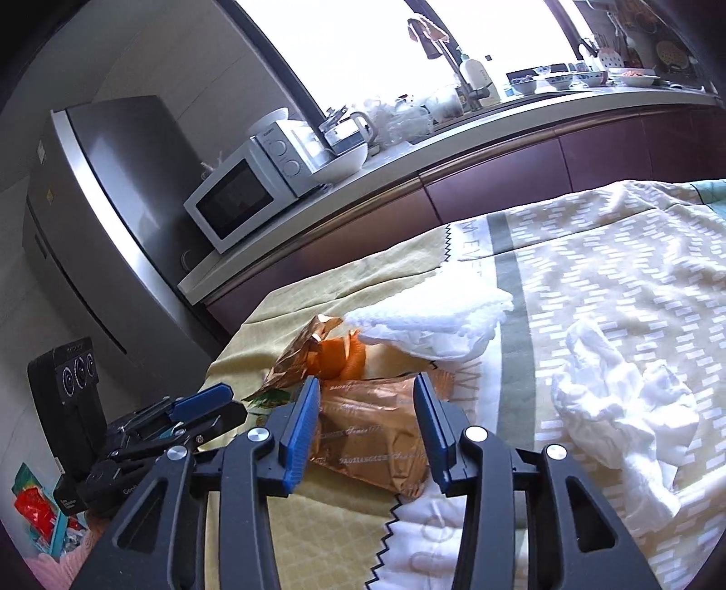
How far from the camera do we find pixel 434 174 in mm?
495

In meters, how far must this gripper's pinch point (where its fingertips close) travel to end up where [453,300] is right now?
0.070

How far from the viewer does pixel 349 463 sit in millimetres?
149

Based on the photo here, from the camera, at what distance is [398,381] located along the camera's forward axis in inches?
7.13

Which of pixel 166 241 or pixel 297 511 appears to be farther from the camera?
pixel 166 241

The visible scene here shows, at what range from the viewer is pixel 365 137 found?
851 millimetres

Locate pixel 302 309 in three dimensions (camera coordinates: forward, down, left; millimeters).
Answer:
(373, -7, 84)

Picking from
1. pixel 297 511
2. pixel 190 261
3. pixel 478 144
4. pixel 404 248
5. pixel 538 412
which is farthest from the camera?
pixel 190 261

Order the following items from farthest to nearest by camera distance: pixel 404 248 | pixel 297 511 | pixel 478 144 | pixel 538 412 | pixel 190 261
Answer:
pixel 190 261
pixel 478 144
pixel 404 248
pixel 297 511
pixel 538 412

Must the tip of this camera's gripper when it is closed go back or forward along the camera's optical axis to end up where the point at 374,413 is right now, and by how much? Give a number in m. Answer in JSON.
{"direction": "forward", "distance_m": 0.033}

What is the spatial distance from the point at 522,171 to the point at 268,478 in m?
0.630

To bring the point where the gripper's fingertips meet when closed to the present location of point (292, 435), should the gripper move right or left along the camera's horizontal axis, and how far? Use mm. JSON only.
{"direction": "left", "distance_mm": 24}

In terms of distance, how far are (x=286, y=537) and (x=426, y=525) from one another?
96 mm

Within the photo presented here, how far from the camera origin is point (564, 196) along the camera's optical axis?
0.222 meters

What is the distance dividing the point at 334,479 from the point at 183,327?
30.34 inches

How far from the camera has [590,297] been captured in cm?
15.0

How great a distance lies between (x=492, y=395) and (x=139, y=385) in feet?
4.777

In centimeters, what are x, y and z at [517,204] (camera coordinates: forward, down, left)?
(50.1, -23.6, -32.7)

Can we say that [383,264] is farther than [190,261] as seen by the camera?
No

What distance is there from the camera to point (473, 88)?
2.233 feet

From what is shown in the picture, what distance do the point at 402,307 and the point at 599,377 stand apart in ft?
0.409

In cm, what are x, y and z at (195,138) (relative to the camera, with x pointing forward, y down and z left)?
(89.6, -79.3, 76.1)

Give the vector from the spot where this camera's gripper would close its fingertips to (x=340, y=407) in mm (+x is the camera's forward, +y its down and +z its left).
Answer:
(44, 23, 17)

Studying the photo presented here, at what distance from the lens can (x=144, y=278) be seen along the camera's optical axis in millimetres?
624

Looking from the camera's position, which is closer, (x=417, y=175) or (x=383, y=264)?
(x=383, y=264)

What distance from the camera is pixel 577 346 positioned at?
0.117m

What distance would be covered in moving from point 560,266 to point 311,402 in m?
0.211
